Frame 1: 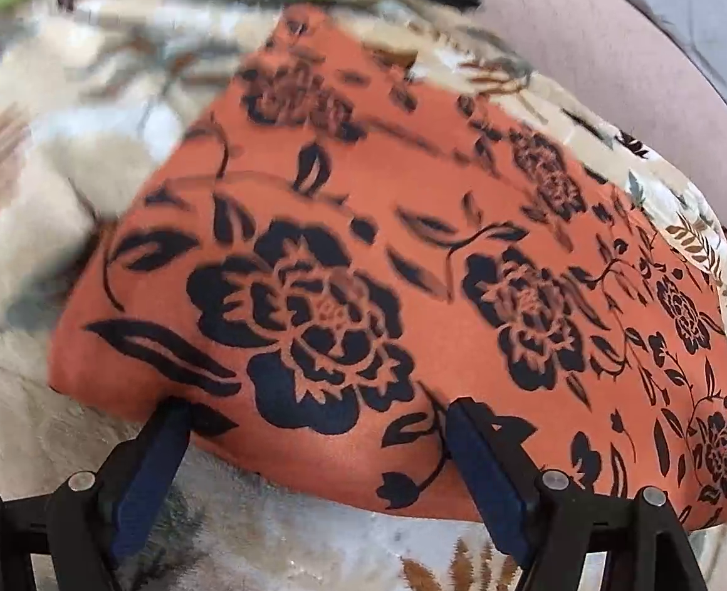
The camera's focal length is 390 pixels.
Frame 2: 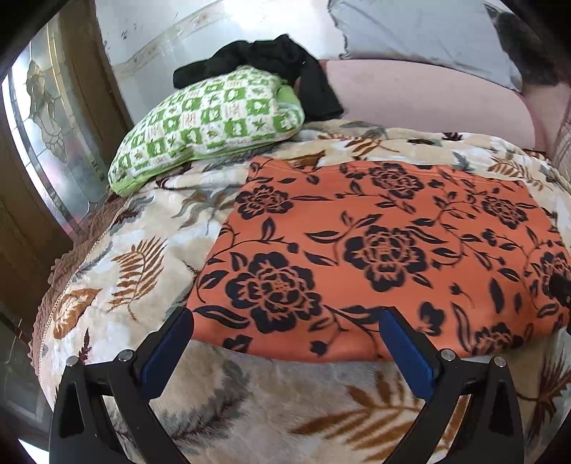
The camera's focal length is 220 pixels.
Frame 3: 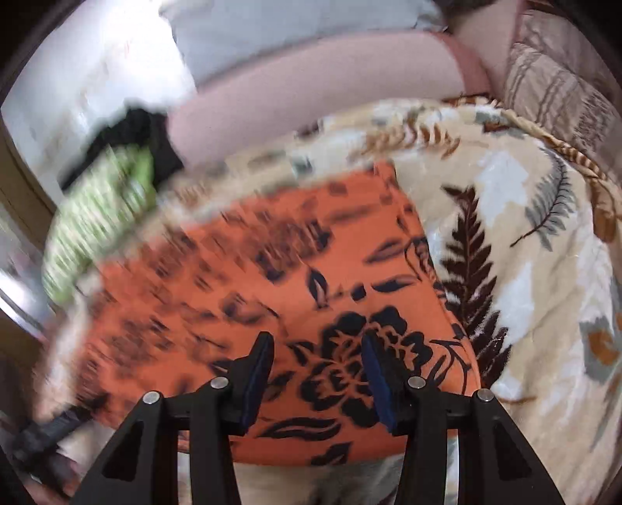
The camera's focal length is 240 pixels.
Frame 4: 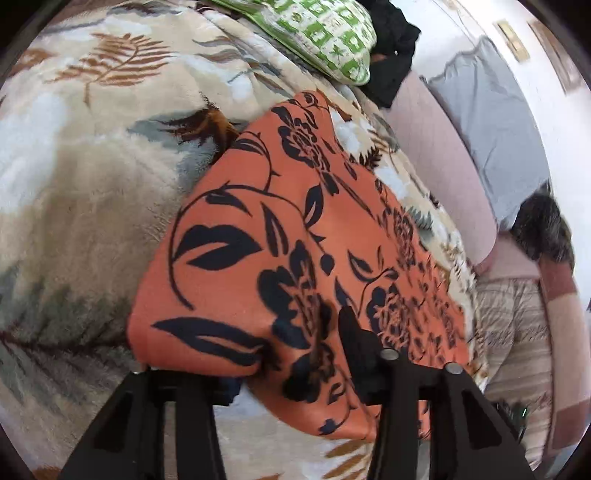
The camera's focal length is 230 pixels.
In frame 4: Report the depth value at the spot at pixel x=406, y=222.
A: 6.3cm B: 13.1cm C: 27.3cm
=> C
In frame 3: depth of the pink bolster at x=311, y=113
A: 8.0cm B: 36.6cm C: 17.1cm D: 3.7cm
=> B
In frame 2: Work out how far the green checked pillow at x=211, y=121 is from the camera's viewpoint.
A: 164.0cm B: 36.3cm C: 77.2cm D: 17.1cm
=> B
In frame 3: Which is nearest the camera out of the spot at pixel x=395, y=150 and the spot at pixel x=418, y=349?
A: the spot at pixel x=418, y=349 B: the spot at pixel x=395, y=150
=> A
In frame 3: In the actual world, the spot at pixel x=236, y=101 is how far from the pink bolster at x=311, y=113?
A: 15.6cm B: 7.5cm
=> A
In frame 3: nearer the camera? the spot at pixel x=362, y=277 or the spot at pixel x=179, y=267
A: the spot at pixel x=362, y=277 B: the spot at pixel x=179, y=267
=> A
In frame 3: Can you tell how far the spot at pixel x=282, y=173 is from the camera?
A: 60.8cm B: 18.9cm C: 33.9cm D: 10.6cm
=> C
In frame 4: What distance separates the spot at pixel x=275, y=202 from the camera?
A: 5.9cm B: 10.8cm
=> B
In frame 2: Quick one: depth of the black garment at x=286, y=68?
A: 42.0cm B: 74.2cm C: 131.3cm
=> A
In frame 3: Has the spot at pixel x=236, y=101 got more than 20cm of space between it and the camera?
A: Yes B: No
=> A
